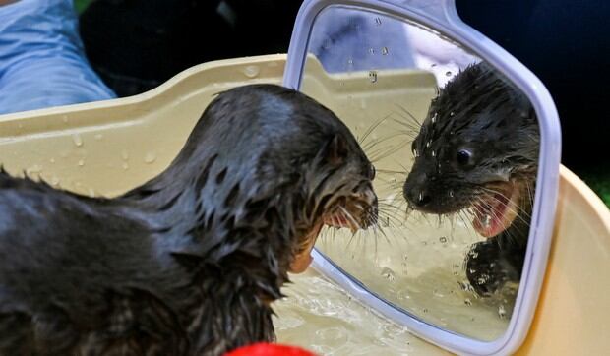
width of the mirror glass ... 155 mm
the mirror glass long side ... 220 mm
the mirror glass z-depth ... 772 mm
